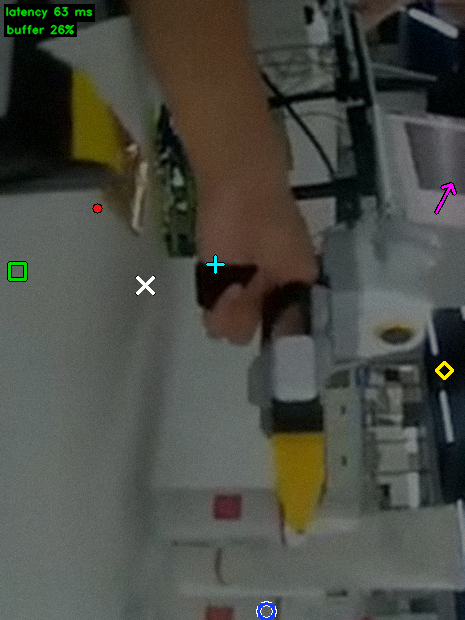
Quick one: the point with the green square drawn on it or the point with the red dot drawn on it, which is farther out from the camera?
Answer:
I think the point with the red dot drawn on it.
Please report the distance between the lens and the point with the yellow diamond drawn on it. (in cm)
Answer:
Maybe 513.8 cm.
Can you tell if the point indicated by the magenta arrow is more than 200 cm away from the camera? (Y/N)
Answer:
N.
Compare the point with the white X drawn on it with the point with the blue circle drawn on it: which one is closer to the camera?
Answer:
I'd say the point with the blue circle drawn on it.
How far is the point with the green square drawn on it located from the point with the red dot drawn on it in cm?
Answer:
That's roughly 8.1 cm.
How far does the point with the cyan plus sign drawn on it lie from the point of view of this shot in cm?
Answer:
Close to 33.4 cm.
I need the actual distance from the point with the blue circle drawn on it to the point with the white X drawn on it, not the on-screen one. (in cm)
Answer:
Looks like 20.9 cm.
